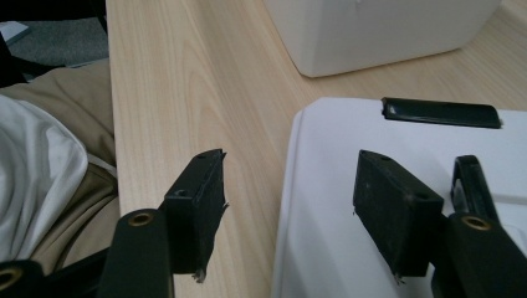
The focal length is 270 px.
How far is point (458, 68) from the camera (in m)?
0.231
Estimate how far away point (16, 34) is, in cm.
124.0
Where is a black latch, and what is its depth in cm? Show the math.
Location: (441, 111)
Edge pixels: (384, 108), (499, 117)
Apparent size = √((499 − 384)² + (117 − 108)²) = 115 px
True size ≈ 7.0 cm
Distance = focal length × true size ÷ apparent size = 270 × 7.0 ÷ 115 = 16.4 cm
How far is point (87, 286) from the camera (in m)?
0.064
